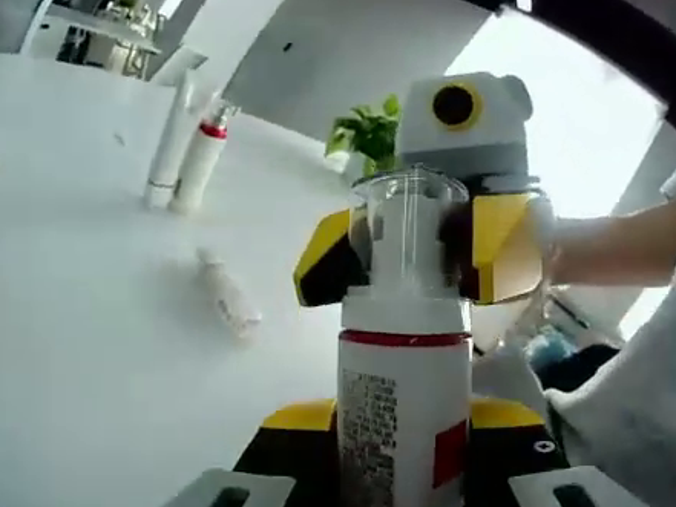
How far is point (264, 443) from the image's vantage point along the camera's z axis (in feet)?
0.248

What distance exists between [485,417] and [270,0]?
3284mm

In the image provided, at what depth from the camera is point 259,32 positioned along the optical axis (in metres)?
2.592

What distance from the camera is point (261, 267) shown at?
0.435 meters

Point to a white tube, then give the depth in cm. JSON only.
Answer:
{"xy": [166, 152], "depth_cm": 36.1}

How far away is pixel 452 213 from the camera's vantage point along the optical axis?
0.076 metres

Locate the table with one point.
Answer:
(75, 330)

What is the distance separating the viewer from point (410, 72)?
240.5 cm

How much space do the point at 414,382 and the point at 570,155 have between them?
267.8cm

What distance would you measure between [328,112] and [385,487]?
297.9 cm

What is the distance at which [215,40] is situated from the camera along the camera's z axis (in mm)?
2257

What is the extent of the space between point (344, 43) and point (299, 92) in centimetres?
62.0

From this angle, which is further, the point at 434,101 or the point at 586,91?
the point at 586,91

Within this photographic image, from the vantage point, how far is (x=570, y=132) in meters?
1.919

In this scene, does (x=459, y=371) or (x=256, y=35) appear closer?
(x=459, y=371)

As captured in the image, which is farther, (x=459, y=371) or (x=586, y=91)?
(x=586, y=91)

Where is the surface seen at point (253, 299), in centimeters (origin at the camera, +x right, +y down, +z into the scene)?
(-10.0, 5.3, 37.2)

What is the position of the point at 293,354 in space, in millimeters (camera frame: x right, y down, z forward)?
(-49, 105, 330)

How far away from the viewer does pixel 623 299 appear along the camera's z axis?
1731 mm

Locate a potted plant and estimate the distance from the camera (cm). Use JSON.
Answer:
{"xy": [368, 137], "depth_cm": 115.3}

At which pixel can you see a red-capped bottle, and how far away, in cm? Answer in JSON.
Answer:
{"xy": [200, 160], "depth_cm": 39.6}
